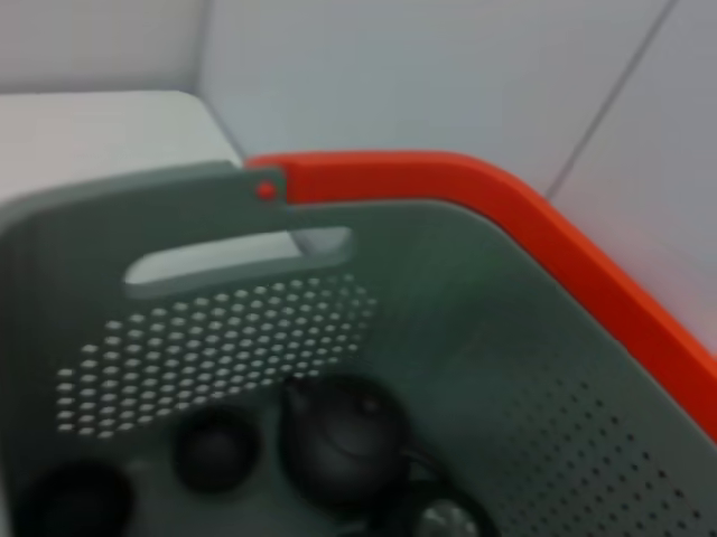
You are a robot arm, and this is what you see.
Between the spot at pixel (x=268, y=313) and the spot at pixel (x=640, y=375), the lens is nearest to the spot at pixel (x=640, y=375).
